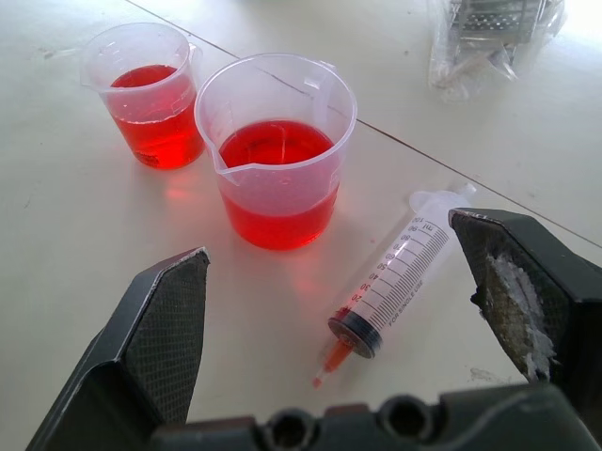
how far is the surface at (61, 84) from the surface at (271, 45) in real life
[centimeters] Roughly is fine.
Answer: Roughly 21 centimeters.
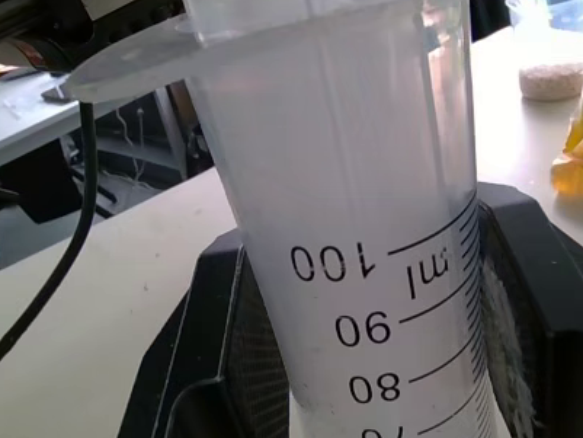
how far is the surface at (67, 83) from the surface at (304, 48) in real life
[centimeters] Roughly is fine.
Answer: Roughly 3 centimeters.
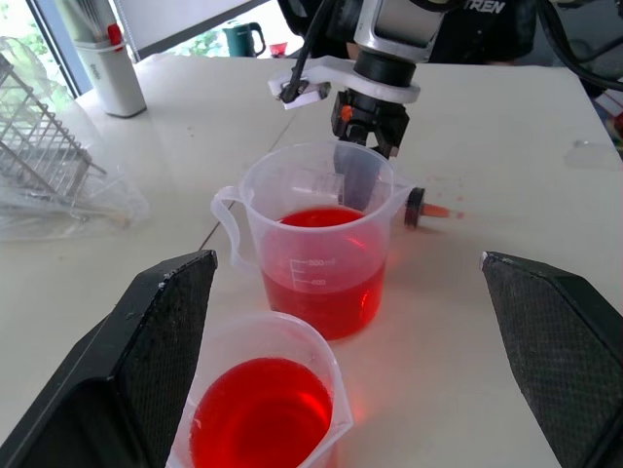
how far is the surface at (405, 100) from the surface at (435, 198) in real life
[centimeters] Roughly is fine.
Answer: Roughly 12 centimeters.
